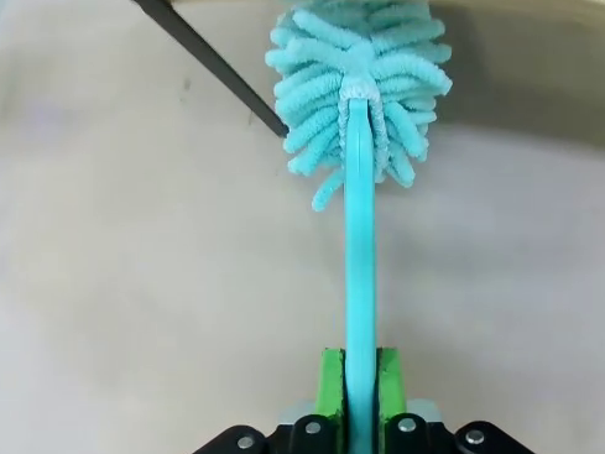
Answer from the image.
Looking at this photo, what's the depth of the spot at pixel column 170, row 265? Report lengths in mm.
293 millimetres.

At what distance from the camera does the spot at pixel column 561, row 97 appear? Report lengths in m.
Depth: 0.235 metres.

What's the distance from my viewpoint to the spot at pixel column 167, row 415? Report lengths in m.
The spot at pixel column 167, row 415 sits about 0.282 metres away.

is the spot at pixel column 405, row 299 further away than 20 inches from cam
Nope.

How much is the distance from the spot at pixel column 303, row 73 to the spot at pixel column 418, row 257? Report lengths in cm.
Roughly 14.2 centimetres in a straight line.

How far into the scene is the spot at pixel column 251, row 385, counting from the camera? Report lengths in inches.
About 10.5 inches.

